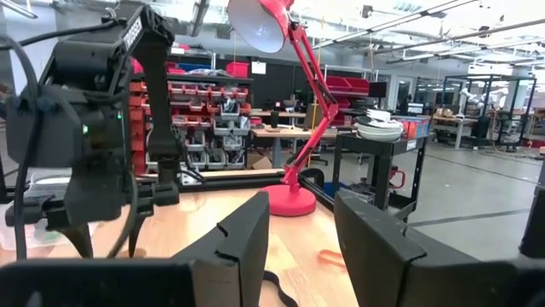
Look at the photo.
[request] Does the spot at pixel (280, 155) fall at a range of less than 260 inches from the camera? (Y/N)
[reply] Y
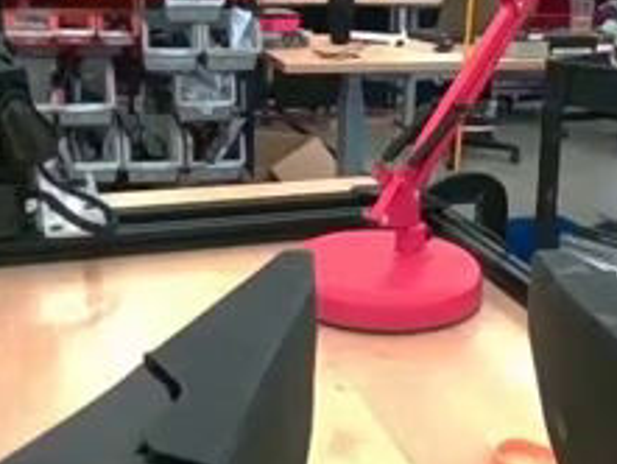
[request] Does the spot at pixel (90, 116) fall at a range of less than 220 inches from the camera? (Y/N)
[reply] Y
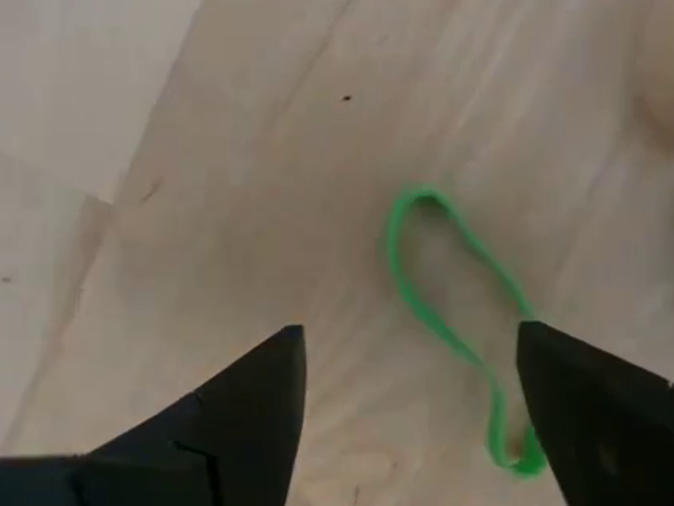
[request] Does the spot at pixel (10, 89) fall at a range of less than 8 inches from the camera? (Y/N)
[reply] Y
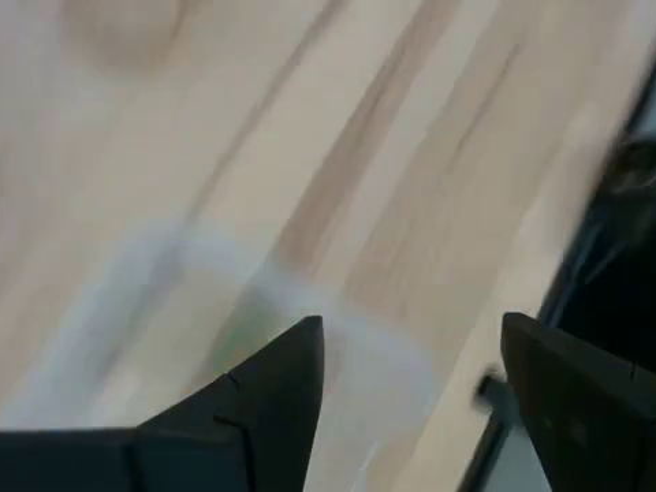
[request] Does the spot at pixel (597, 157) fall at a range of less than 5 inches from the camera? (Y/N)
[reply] N
